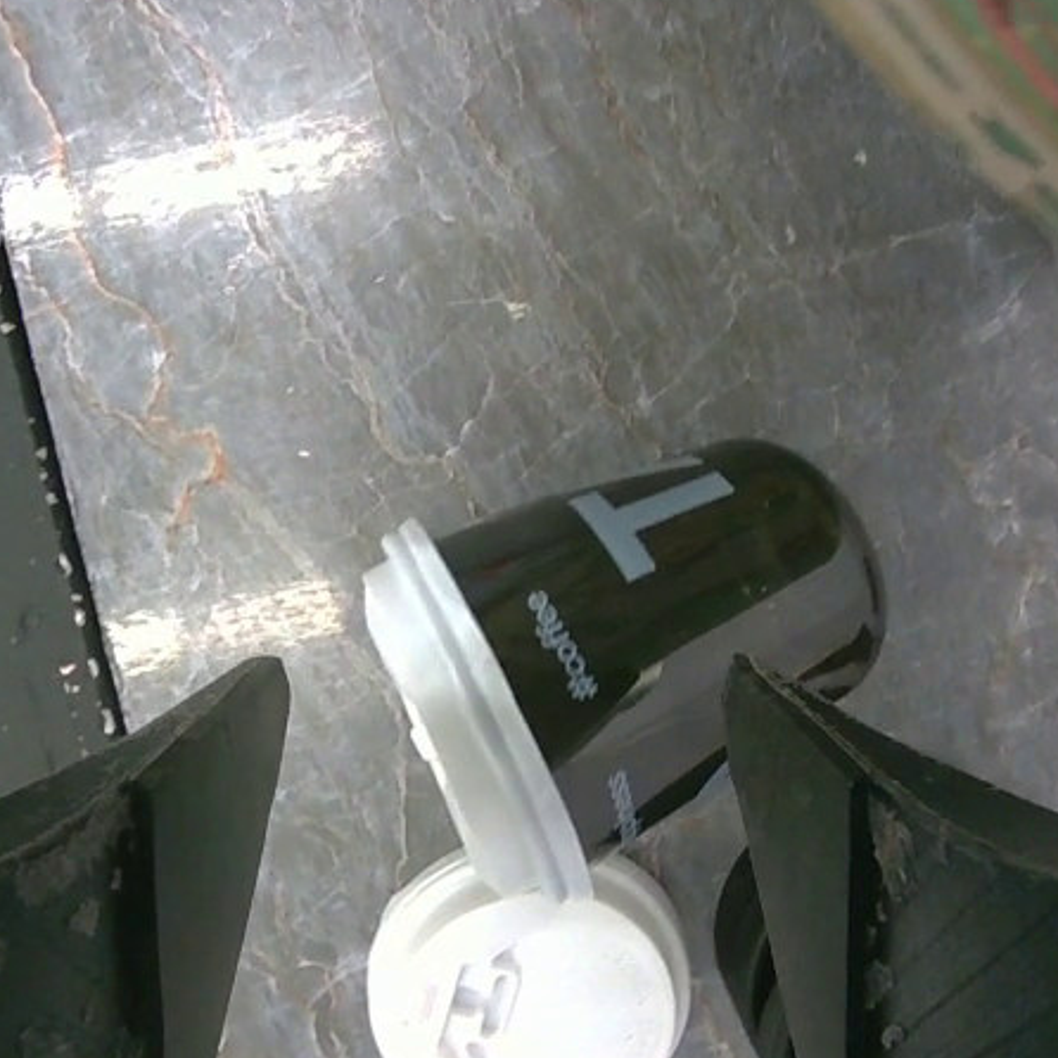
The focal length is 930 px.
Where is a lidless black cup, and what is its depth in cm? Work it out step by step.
Location: (613, 598)
Edge pixels: (583, 491), (701, 792)
Span in pixels = sqrt((701 - 583)**2 + (792 - 491)**2) = 323 px
Actual span ~ 6.5 cm
Depth = focal length * actual span / span in pixels = 930 * 6.5 / 323 = 18.7 cm
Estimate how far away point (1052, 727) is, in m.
0.266
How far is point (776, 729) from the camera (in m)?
0.123
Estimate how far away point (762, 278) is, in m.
0.242
